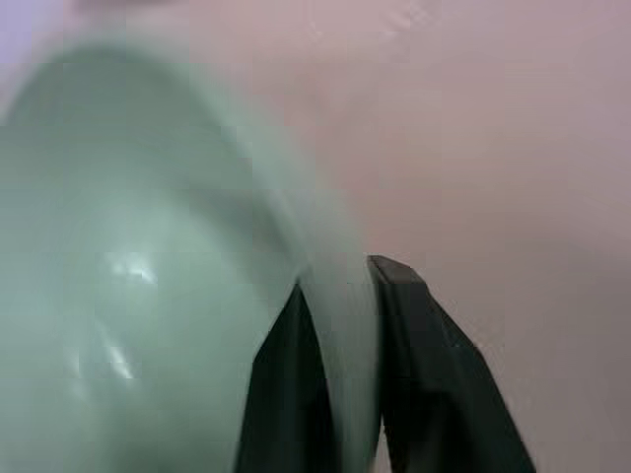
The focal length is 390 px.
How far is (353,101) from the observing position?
6.82 inches

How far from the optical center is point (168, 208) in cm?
13.2

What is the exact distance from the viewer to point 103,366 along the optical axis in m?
0.149

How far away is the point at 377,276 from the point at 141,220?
0.095m

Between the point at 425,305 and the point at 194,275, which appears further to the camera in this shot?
the point at 194,275

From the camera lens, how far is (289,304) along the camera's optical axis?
0.236 ft

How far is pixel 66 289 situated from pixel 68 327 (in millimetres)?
15

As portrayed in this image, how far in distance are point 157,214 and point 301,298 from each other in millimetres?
84

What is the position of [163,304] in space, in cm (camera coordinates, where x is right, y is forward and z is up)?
(-5.7, 14.5, -2.5)

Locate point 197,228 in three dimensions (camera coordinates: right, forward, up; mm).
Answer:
(-40, 132, 3)

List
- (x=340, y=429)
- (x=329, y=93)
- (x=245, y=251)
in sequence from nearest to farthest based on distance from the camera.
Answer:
(x=340, y=429), (x=245, y=251), (x=329, y=93)

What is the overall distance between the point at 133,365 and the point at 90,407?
22mm

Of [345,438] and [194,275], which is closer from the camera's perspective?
[345,438]

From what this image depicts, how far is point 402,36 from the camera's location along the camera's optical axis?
0.586 ft

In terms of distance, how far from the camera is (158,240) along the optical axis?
139 millimetres

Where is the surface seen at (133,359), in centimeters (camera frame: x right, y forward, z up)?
(-6.9, 14.8, -4.7)

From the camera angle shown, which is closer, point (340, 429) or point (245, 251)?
point (340, 429)

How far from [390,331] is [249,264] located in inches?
2.79

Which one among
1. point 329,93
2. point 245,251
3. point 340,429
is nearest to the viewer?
point 340,429

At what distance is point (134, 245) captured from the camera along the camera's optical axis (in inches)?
5.59

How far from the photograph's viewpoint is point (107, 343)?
0.149 meters

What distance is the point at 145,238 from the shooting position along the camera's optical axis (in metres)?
0.140
